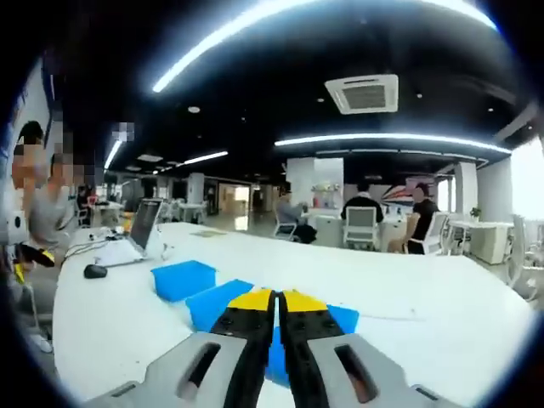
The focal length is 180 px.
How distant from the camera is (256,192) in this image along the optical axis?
4.44 meters

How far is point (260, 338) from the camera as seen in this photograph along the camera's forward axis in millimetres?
57

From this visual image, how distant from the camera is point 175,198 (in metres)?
4.57

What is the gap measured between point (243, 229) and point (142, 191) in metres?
3.38

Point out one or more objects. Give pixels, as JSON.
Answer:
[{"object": "bins", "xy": [183, 278]}]

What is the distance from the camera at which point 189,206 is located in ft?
14.49

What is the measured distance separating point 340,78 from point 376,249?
2463 millimetres

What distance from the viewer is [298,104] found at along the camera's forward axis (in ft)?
8.20

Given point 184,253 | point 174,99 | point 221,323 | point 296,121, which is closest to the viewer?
point 221,323

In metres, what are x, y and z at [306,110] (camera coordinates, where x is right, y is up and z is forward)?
(0.499, 1.572, 2.614)

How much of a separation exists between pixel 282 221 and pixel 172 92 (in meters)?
2.78

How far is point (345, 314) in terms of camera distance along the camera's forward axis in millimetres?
276

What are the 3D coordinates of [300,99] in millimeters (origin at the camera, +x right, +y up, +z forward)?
(370, 1600, 2350)

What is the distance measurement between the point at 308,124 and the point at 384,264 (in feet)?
10.04

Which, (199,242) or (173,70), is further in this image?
(173,70)

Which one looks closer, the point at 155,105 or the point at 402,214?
the point at 155,105

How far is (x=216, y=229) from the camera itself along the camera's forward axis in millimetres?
1404

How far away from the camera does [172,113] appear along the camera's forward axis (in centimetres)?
262.3
